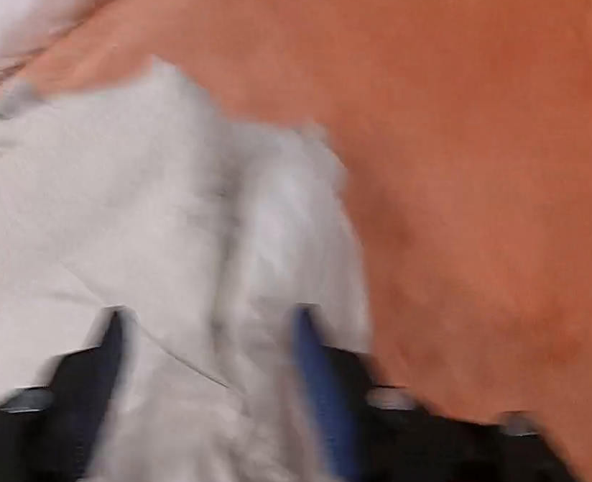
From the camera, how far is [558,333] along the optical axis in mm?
201

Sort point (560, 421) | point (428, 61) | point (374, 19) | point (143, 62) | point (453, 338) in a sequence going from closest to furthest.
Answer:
point (560, 421) < point (453, 338) < point (428, 61) < point (374, 19) < point (143, 62)

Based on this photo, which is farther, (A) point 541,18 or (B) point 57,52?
(B) point 57,52

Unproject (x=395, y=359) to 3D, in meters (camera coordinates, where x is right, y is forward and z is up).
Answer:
(0.056, 0.235, -0.065)

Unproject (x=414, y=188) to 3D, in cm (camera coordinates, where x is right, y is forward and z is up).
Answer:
(7.9, 28.4, 3.3)

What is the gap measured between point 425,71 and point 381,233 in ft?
0.49

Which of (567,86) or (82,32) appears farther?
(82,32)

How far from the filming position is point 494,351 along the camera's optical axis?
0.700ft

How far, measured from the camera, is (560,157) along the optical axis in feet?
0.81

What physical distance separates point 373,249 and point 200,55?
1.183 feet

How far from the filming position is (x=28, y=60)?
904mm

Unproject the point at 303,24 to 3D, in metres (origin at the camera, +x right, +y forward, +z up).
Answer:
(0.015, 0.440, 0.231)

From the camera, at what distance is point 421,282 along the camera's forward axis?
25.1 centimetres

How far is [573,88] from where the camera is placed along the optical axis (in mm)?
261

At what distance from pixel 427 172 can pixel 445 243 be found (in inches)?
2.15

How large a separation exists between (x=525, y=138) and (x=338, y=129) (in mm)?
145

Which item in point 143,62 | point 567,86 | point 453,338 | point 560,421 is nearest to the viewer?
point 560,421

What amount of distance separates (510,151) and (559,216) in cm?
5.7

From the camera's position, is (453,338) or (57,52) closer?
(453,338)

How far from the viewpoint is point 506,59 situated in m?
0.30

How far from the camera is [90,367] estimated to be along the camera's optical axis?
84 millimetres

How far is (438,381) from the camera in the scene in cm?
21.9

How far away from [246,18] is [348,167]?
303mm
